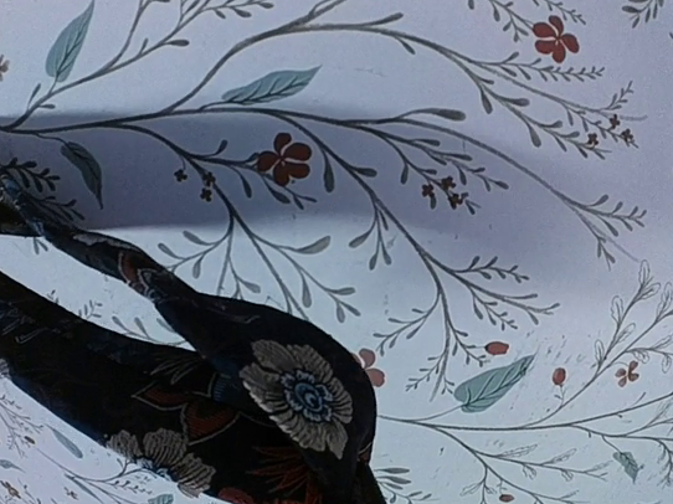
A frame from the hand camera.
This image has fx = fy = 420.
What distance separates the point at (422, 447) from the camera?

Approximately 15.5 centimetres.

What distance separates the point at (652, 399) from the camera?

Approximately 14.0 centimetres.

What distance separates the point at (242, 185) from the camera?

Approximately 12.7 centimetres.

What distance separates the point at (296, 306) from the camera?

Approximately 13.9 centimetres.

